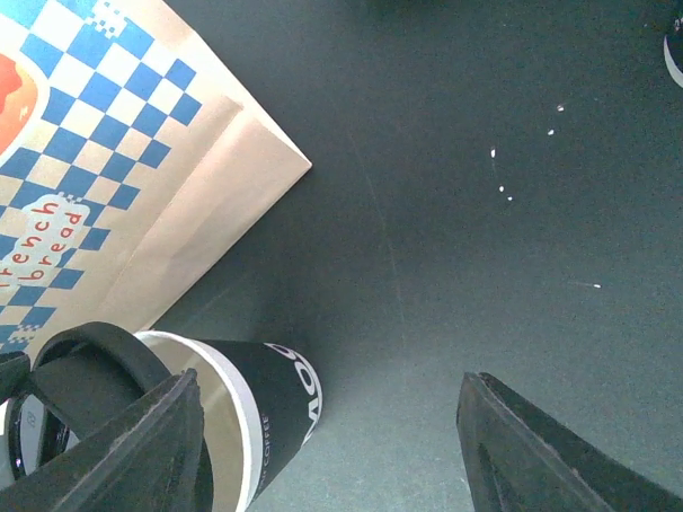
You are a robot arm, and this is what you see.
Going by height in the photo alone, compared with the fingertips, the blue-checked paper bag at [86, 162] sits higher.
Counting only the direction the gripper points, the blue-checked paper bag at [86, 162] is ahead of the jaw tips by 9 centimetres.
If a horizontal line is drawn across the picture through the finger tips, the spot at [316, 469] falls below it.
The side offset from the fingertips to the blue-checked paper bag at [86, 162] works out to 9 centimetres left.
